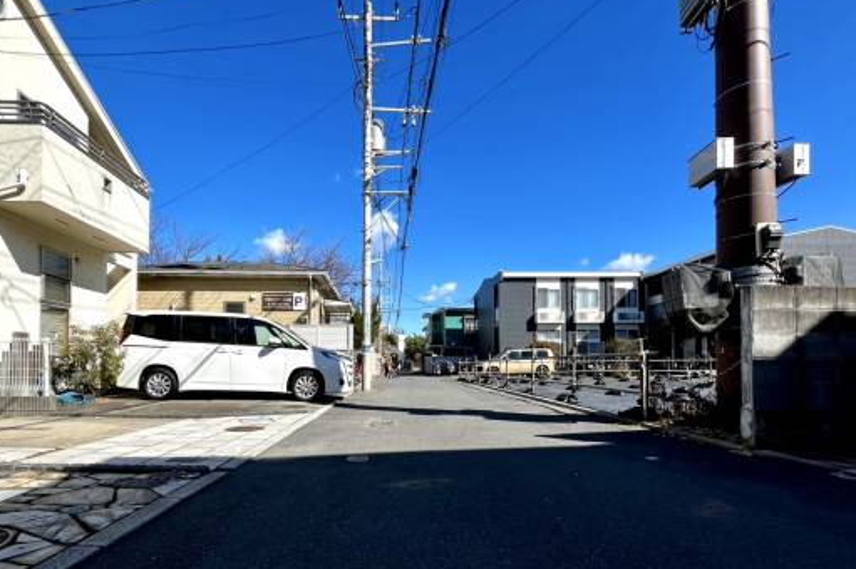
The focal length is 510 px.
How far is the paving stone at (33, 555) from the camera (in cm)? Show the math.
Endpoints: (16, 563), (61, 547)
Actual size ≈ 26.8 cm
Apparent size = √((61 − 16)² + (563 − 547)²) = 48 px
Depth = focal length × actual size / apparent size = 510 × 26.8 / 48 = 284.8 cm
